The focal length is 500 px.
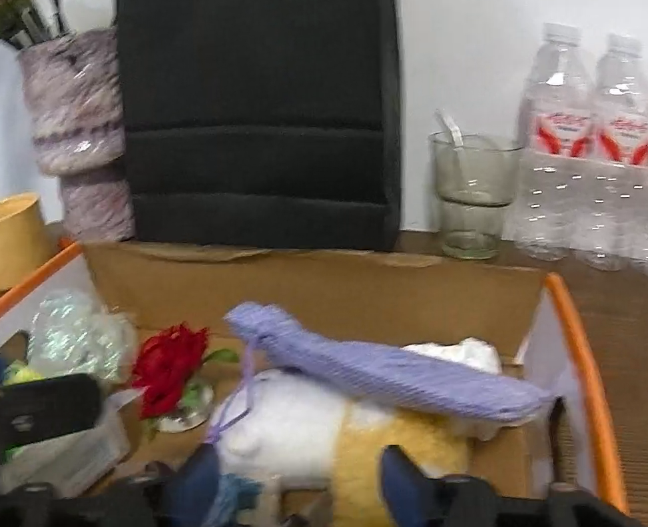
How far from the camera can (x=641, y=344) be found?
324 millimetres

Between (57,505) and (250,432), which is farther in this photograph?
(250,432)

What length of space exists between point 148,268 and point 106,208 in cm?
21.5

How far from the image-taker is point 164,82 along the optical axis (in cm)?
41.4

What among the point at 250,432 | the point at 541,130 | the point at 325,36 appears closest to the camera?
the point at 250,432

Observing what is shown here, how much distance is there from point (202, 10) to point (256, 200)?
17.9cm

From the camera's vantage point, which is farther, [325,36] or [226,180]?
[226,180]

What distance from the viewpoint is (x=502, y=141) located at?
0.46m

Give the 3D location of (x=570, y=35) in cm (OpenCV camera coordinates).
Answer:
(21.7, -21.0, 37.0)

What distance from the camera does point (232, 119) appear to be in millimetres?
414

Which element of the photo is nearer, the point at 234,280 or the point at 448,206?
the point at 234,280

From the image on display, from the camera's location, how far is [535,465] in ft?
0.72

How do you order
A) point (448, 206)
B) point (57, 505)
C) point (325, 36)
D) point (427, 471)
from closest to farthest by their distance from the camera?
point (57, 505)
point (427, 471)
point (325, 36)
point (448, 206)

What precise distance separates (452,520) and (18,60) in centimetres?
56.2

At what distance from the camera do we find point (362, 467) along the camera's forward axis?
17.7 cm

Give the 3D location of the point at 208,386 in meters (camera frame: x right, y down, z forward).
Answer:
(-0.067, 0.071, 0.277)

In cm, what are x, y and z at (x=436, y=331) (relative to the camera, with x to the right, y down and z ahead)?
(7.1, 4.1, 30.4)

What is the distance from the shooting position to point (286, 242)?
44.2 centimetres

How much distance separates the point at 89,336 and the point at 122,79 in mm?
272

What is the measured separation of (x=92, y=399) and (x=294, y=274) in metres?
0.19

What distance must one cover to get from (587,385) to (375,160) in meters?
0.25

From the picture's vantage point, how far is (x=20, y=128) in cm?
61.0

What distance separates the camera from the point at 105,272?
34.6cm
